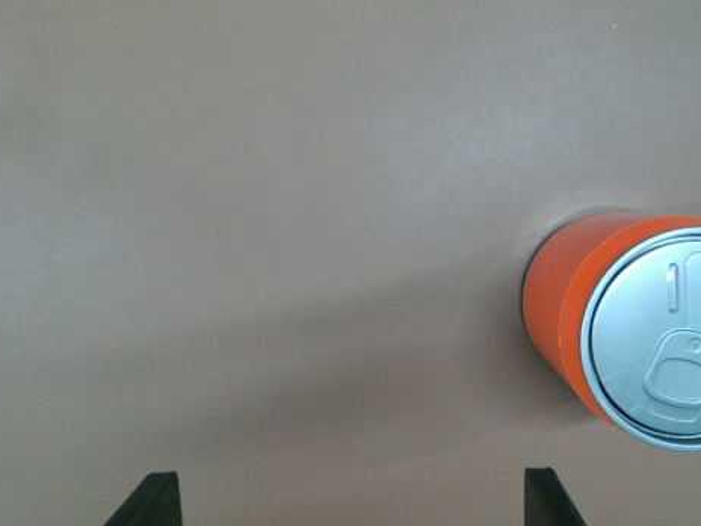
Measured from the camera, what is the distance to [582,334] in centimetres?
41.8

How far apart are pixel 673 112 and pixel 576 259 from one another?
237 mm

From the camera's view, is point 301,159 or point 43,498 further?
point 43,498

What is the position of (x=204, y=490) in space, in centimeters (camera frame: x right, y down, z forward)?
(-16.8, 26.4, 68.7)

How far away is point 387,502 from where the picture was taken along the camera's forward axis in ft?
2.166

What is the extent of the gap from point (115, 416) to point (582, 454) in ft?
1.743

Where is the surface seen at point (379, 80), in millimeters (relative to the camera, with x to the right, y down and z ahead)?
(32, -191, 613)

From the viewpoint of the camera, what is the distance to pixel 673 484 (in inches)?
24.25

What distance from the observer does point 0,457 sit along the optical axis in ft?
2.344

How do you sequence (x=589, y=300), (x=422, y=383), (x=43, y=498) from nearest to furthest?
(x=589, y=300)
(x=422, y=383)
(x=43, y=498)

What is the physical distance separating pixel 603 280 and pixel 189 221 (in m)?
0.438

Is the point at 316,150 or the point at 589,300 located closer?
the point at 589,300

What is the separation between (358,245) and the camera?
0.634 metres

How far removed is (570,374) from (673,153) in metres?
0.288

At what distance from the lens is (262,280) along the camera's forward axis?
2.140ft

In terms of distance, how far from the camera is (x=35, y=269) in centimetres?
68.5

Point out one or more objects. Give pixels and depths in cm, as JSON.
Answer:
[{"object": "big orange-red can", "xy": [668, 333], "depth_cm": 40.8}]

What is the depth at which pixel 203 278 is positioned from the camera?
0.661 m
